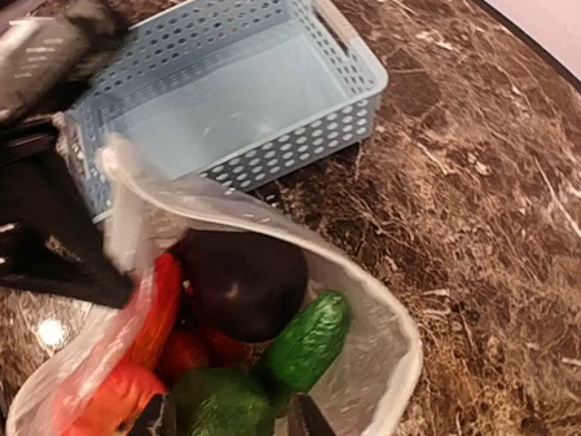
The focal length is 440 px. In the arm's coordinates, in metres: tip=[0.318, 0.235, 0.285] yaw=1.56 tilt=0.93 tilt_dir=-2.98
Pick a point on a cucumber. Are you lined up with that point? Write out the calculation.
Cucumber: at (309, 343)
Spot straight below the gripper: (309, 399)
Gap right in the picture: about 0.010 m
Gap up in the picture: about 0.033 m
Picture right, in the arm's axes = (cos(yaw), sin(yaw)) = (cos(1.56), sin(1.56)) = (0.011, 1.000)
Picture up, in the arm's axes = (-sin(yaw), cos(yaw)) = (-1.000, 0.011)
Move = gap right * picture right + gap up * picture up = 0.010 * (0.011, 1.000) + 0.033 * (-1.000, 0.011) = (-0.033, 0.010) m
New position = tip + move = (0.318, 0.235) + (-0.033, 0.010) = (0.285, 0.245) m
Length of the move = sqrt((-0.033)^2 + 0.010^2) = 0.034 m
Lined up (within 0.02 m)? 0.034 >= 0.02, so no
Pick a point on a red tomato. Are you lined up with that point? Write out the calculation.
Red tomato: at (96, 434)
Spot straight below the gripper: (309, 399)
Gap right in the picture: about -0.094 m
Gap up in the picture: about -0.018 m
Picture right, in the arm's axes = (cos(yaw), sin(yaw)) = (cos(1.56), sin(1.56)) = (0.011, 1.000)
Picture up, in the arm's axes = (-sin(yaw), cos(yaw)) = (-1.000, 0.011)
Move = gap right * picture right + gap up * picture up = -0.094 * (0.011, 1.000) + (-0.018) * (-1.000, 0.011) = (0.017, -0.094) m
New position = tip + move = (0.318, 0.235) + (0.017, -0.094) = (0.335, 0.141) m
Length of the move = sqrt(0.017^2 + (-0.094)^2) = 0.096 m
Lined up (within 0.02 m)? 0.096 >= 0.02, so no
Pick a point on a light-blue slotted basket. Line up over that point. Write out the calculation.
Light-blue slotted basket: at (246, 83)
Spot straight below the gripper: (309, 399)
Gap right in the picture: about -0.045 m
Gap up in the picture: about 0.328 m
Picture right, in the arm's axes = (cos(yaw), sin(yaw)) = (cos(1.56), sin(1.56)) = (0.011, 1.000)
Picture up, in the arm's axes = (-sin(yaw), cos(yaw)) = (-1.000, 0.011)
Move = gap right * picture right + gap up * picture up = -0.045 * (0.011, 1.000) + 0.328 * (-1.000, 0.011) = (-0.328, -0.041) m
New position = tip + move = (0.318, 0.235) + (-0.328, -0.041) = (-0.010, 0.194) m
Length of the move = sqrt((-0.328)^2 + (-0.041)^2) = 0.331 m
Lined up before the move (within 0.02 m)? 0.331 >= 0.02, so no
